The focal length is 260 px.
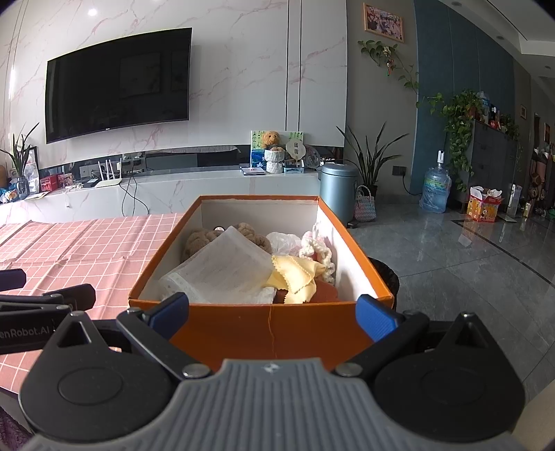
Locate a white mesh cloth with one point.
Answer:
[224,273]

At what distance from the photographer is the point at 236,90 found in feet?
5.365

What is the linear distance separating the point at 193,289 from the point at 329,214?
8.93 inches

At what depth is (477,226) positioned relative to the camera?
1829mm

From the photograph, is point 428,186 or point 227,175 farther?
point 428,186

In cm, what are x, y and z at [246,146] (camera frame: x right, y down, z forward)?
(-19.6, -63.9, 182.6)

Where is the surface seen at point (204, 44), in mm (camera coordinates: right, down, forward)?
(-490, -1354, 1442)

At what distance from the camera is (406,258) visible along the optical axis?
131.2cm

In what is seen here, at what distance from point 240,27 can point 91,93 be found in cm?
117.8

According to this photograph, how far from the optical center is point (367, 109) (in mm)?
1880

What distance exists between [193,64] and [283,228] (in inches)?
65.95

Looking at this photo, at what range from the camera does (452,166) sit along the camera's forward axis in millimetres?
2082

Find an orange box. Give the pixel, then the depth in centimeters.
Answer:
(263, 326), 18.4 centimeters

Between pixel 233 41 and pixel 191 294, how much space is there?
1.912 m

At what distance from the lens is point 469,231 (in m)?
1.716

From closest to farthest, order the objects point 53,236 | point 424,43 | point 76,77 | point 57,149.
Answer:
1. point 53,236
2. point 76,77
3. point 57,149
4. point 424,43

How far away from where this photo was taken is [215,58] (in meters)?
1.505

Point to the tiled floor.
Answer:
(450, 249)

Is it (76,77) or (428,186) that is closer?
(76,77)

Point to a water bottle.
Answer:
[434,191]

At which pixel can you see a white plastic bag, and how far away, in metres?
(285, 243), 0.410 metres

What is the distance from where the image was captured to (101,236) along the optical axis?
54.0 cm

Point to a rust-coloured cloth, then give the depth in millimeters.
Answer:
(324,290), 272 millimeters
